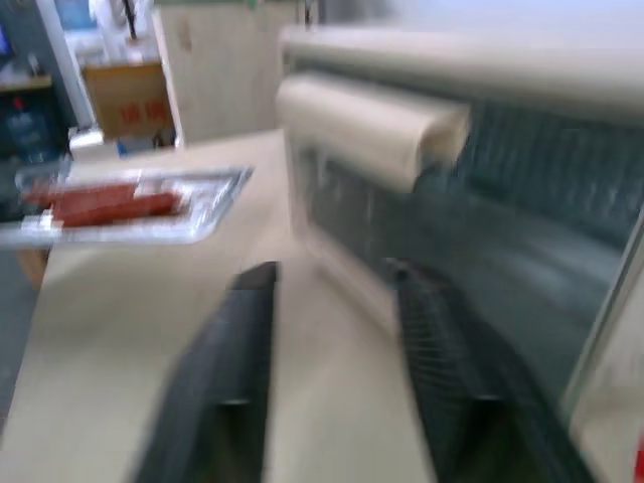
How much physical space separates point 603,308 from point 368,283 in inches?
6.22

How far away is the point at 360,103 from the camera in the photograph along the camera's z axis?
0.18m

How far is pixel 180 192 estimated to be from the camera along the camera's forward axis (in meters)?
0.34

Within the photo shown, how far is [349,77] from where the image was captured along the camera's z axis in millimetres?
234

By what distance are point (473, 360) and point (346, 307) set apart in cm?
25.8

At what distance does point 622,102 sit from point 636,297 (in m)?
0.07

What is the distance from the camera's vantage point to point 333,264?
1.067 ft

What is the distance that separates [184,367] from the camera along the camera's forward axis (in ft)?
0.21

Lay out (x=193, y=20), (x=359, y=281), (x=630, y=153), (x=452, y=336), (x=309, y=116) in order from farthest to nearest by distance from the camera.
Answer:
(x=193, y=20)
(x=359, y=281)
(x=309, y=116)
(x=630, y=153)
(x=452, y=336)

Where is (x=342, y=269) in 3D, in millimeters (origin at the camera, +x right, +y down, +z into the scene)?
(20, 22, 315)

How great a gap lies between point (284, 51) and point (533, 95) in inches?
7.80

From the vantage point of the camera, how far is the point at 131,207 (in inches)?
12.17

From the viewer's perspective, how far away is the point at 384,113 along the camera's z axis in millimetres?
168

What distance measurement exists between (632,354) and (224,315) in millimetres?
145

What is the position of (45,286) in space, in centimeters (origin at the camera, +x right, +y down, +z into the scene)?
(-23.8, 3.9, 34.5)

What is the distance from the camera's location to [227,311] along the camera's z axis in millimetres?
73

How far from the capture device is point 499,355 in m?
0.06

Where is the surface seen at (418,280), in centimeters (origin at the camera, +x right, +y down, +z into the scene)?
(2.1, 0.8, 8.3)

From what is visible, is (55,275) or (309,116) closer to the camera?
(309,116)

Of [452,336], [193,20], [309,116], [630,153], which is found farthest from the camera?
[193,20]

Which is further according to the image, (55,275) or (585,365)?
(55,275)
